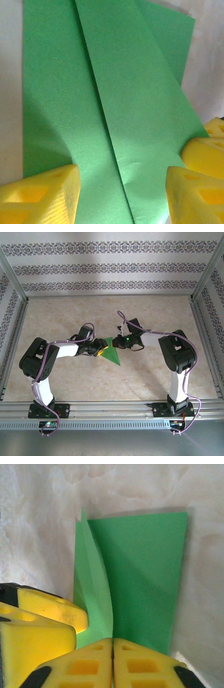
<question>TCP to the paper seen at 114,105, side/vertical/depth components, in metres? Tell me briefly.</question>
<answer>About 0.004m to the left, 0.028m up and 0.016m forward.</answer>
